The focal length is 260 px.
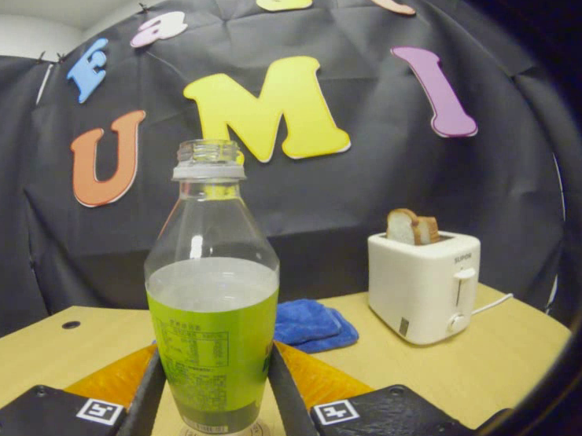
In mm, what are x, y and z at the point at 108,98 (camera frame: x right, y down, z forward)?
(-597, -509, 627)

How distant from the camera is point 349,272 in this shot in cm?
54.5

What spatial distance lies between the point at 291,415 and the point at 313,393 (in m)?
0.01

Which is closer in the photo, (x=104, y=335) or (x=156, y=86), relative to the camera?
(x=104, y=335)

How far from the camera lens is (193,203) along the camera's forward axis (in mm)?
100

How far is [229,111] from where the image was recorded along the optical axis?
56.6 cm

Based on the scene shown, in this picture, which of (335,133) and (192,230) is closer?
(192,230)

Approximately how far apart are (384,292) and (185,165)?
1.380 ft

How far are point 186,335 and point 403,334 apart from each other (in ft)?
1.21

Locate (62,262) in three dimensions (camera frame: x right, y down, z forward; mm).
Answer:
(-761, 167, 586)

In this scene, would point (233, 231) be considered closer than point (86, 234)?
Yes

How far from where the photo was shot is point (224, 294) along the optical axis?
0.292 ft

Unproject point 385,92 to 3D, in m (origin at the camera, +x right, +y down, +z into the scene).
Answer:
(0.251, -0.334, 0.507)

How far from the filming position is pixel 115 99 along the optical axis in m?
0.62

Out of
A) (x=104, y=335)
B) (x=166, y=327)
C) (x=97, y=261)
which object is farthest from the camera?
(x=97, y=261)

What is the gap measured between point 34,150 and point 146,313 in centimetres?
100.2

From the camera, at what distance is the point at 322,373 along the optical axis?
9.7 cm

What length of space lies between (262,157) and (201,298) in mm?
507

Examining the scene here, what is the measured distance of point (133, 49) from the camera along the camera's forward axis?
629 mm

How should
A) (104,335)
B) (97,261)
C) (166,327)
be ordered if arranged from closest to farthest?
(166,327), (104,335), (97,261)

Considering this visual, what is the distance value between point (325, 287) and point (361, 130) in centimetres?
40.4

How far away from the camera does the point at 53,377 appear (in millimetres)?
181

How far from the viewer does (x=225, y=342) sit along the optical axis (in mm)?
88
